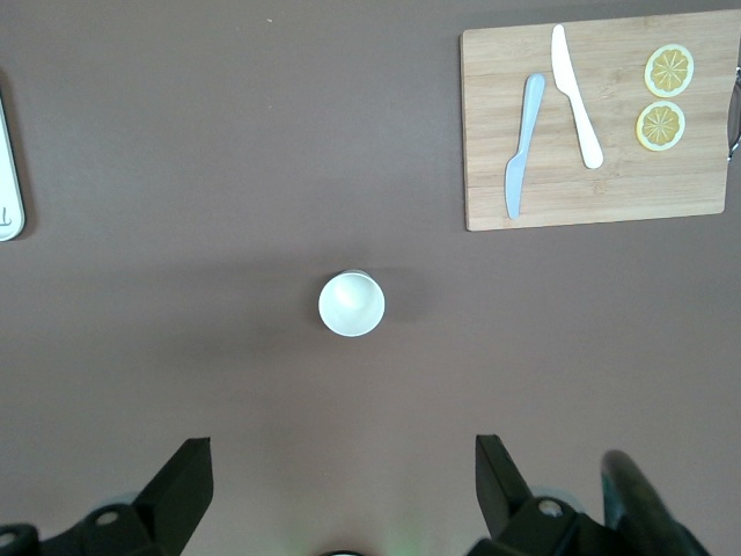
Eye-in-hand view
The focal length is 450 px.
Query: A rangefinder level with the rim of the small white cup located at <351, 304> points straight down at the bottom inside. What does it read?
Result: 2.7 in.
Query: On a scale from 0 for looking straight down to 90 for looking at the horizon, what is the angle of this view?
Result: 11 deg.
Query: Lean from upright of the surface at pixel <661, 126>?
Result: 88 deg.
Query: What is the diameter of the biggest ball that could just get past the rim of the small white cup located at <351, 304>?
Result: 2.6 in.
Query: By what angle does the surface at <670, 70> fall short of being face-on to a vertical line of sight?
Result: 2 deg.
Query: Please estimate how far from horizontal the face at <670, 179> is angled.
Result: 2 deg.
